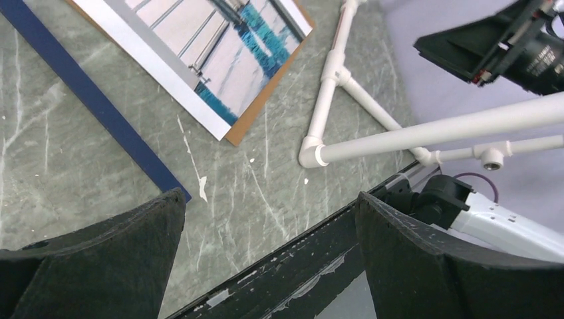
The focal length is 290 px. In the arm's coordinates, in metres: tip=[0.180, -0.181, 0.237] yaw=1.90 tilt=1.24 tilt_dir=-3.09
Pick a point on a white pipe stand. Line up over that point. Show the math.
White pipe stand: at (539, 112)
Where the gripper would land: (149, 215)
Error right in the image ~ 0.218 m
Error up in the image ~ 0.082 m
Image right, in the arm's axes = (cos(yaw), sin(yaw)) = (cos(1.90), sin(1.90)) = (-0.323, 0.946)
Image up, in the arm's axes = (-sin(yaw), cos(yaw)) = (-0.946, -0.323)
Move = error right * image right + error up * image up = 0.218 * (-0.323, 0.946) + 0.082 * (-0.946, -0.323) = (-0.148, 0.180) m
Target = tip + move = (0.180, -0.181) + (-0.148, 0.180) = (0.032, -0.001) m
Length of the move = sqrt((-0.148)**2 + 0.180**2) = 0.233 m
Lined up before the move (within 0.02 m)? 0.233 >= 0.02, so no
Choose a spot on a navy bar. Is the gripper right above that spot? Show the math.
Navy bar: at (110, 119)
Where the gripper would land: (149, 215)
Error right in the image ~ -0.055 m
Error up in the image ~ 0.093 m
Image right, in the arm's axes = (cos(yaw), sin(yaw)) = (cos(1.90), sin(1.90)) = (-0.323, 0.946)
Image up, in the arm's axes = (-sin(yaw), cos(yaw)) = (-0.946, -0.323)
Move = error right * image right + error up * image up = -0.055 * (-0.323, 0.946) + 0.093 * (-0.946, -0.323) = (-0.070, -0.082) m
Target = tip + move = (0.180, -0.181) + (-0.070, -0.082) = (0.110, -0.263) m
Length of the move = sqrt((-0.070)**2 + (-0.082)**2) = 0.108 m
Lined up (within 0.02 m)? 0.108 >= 0.02, so no
